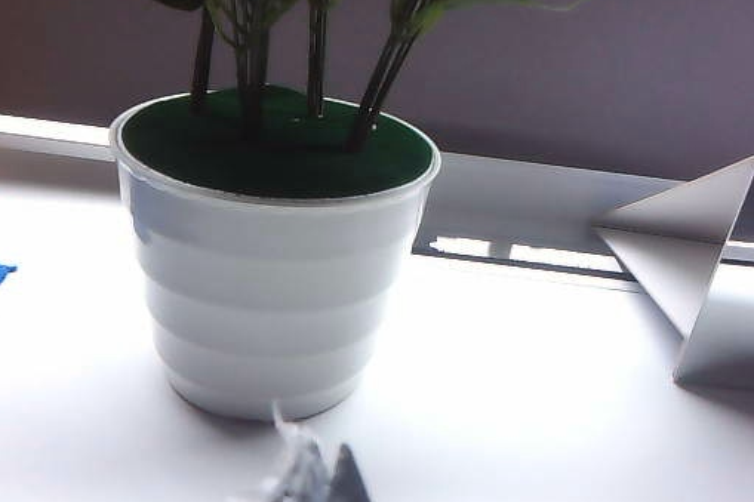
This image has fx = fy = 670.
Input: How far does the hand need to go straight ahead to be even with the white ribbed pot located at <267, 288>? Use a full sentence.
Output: Depth-wise, along the approach, the white ribbed pot located at <267, 288> lies in front of the fingers by 0.173 meters.
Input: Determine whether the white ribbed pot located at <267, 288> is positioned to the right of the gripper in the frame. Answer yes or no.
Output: no
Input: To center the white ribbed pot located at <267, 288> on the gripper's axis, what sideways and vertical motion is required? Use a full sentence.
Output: To center the white ribbed pot located at <267, 288> on the tool axis, the gripper moves 0.046 meters to the left and 0.096 meters down.
